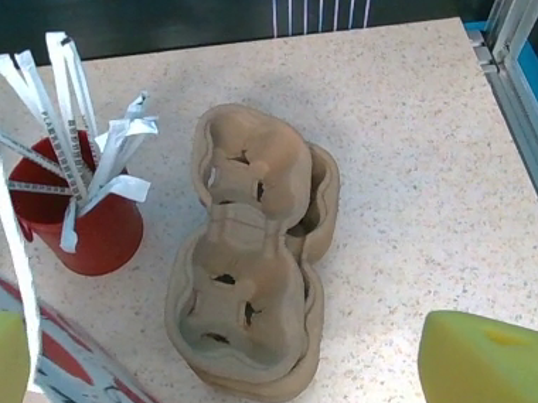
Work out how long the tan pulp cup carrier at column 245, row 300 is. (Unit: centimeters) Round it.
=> Approximately 22 cm
